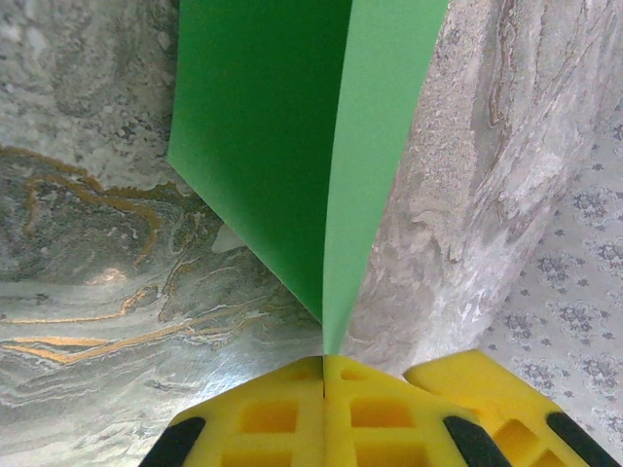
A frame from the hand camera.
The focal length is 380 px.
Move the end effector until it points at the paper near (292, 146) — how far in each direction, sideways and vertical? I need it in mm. left by 6mm, up by 56mm
